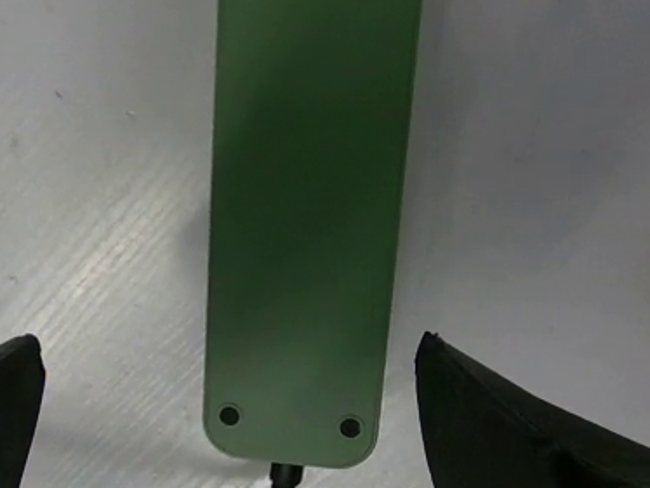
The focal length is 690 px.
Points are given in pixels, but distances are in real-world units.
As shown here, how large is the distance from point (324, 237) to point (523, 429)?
0.08m

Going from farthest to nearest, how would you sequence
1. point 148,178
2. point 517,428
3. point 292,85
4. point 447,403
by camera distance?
1. point 148,178
2. point 292,85
3. point 447,403
4. point 517,428

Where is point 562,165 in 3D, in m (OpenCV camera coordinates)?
(0.064, -0.021, 0.196)

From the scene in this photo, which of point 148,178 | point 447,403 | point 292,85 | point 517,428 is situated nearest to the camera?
point 517,428

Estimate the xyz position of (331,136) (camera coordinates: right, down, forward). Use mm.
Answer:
(1, -25, 163)

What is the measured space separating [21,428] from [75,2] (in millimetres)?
121

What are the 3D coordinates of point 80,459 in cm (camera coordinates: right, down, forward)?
(-8.1, 7.2, 21.7)

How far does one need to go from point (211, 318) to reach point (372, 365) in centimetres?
4.3

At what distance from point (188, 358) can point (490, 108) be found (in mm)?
115

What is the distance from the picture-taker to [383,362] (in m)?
0.17

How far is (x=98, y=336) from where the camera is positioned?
0.21m

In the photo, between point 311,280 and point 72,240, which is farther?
point 72,240

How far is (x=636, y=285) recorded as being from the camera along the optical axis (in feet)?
0.66

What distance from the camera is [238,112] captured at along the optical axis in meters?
0.16

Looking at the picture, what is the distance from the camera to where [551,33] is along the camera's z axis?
18.9 cm

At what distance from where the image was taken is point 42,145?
7.74 inches

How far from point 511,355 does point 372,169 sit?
0.08 meters

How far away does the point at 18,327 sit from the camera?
208mm

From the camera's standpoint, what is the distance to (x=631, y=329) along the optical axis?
0.672 feet

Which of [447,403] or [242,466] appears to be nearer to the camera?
[447,403]

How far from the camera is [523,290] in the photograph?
20.3 centimetres

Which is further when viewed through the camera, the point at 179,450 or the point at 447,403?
the point at 179,450

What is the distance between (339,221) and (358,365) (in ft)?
0.12
